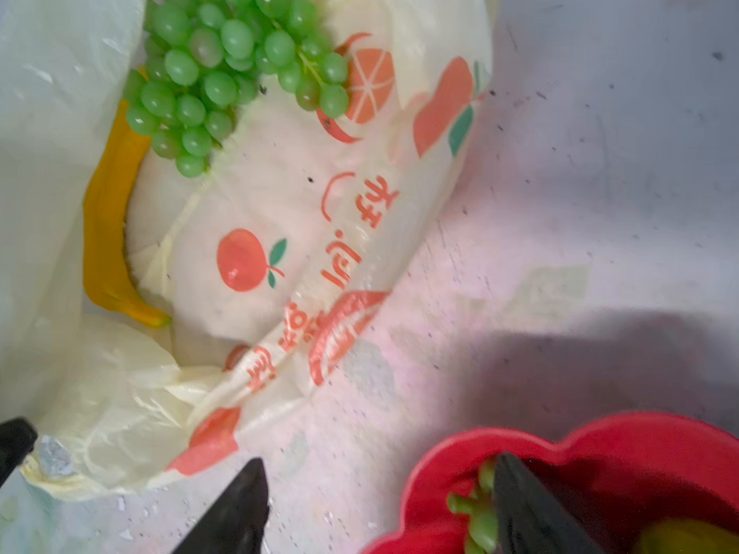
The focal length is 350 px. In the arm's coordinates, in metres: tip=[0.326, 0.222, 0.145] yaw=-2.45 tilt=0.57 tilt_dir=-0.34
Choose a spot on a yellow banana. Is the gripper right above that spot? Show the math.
Yellow banana: at (106, 229)
Going straight down, the gripper lands at: (439, 359)
Gap right in the picture ≈ -0.260 m
Gap up in the picture ≈ 0.080 m
Picture right, in the arm's axes = (cos(yaw), sin(yaw)) = (cos(-2.45), sin(-2.45)) = (-0.770, -0.638)
Picture up, in the arm's axes = (-sin(yaw), cos(yaw)) = (0.638, -0.770)
Move = gap right × picture right + gap up × picture up = -0.260 × (-0.770, -0.638) + 0.080 × (0.638, -0.770) = (0.251, 0.104) m
Goal = tip + move = (0.326, 0.222) + (0.251, 0.104) = (0.577, 0.326) m
Length of the move = √(0.251² + 0.104²) = 0.272 m
Lined up (within 0.02 m)? 0.272 ≥ 0.02, so no
